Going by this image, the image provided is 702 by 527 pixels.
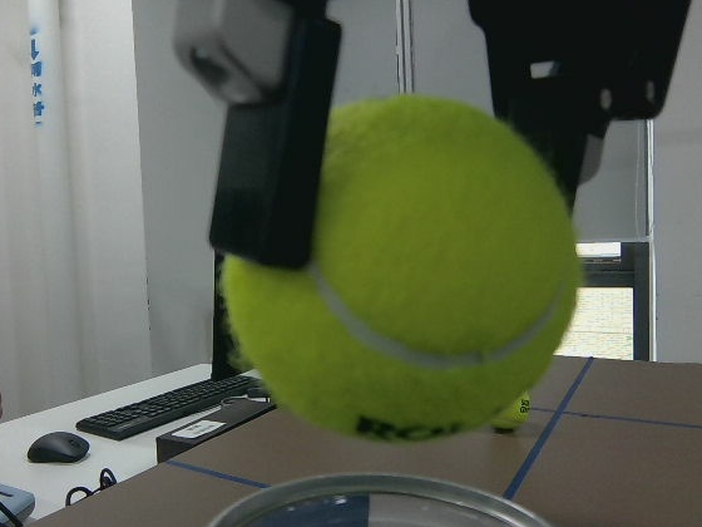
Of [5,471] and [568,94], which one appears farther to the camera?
[5,471]

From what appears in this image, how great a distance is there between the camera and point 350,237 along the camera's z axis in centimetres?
9.0

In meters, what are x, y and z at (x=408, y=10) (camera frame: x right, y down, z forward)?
(0.131, -0.584, 1.358)

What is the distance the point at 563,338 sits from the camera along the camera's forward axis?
10.6 cm

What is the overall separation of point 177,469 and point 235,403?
1.323ft

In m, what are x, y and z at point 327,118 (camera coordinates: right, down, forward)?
(-0.004, -0.022, 0.089)

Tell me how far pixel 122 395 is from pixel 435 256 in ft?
4.789

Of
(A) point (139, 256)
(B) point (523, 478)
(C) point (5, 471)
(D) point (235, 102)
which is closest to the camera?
(D) point (235, 102)

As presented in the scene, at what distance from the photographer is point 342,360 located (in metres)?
0.096

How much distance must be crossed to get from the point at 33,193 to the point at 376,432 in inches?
101.98

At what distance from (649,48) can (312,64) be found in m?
0.099

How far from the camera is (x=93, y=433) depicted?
1129mm

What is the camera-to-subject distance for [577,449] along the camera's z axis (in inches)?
28.36

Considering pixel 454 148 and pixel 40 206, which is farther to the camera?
pixel 40 206

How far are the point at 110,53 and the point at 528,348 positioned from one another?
2491 mm

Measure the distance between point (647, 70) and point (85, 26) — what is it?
8.431 feet

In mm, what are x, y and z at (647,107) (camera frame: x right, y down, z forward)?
(72, -38, 144)

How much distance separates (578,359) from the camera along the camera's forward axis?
120.4 centimetres

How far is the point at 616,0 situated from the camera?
0.453 feet

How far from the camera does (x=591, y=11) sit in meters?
0.138

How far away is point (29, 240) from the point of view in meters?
2.346

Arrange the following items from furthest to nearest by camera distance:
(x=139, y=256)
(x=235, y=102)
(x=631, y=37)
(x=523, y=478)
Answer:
(x=139, y=256) > (x=523, y=478) > (x=631, y=37) > (x=235, y=102)

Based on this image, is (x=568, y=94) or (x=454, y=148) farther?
(x=568, y=94)
